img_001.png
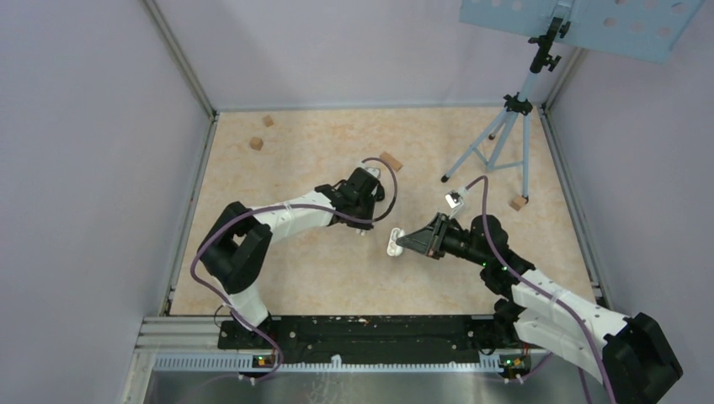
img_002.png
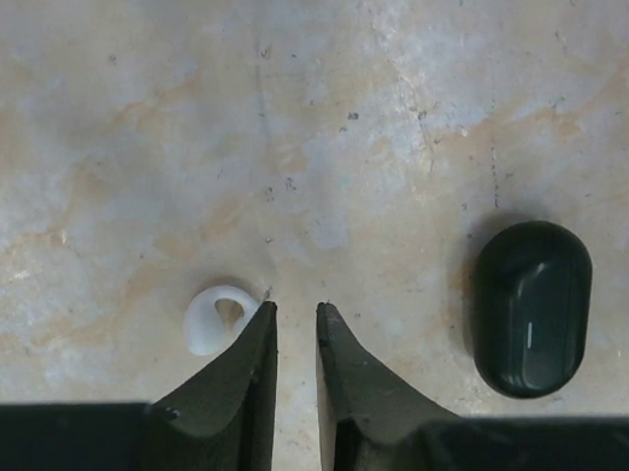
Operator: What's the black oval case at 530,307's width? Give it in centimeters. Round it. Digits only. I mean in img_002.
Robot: 4
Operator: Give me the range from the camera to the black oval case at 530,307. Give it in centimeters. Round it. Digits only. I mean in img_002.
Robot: 17
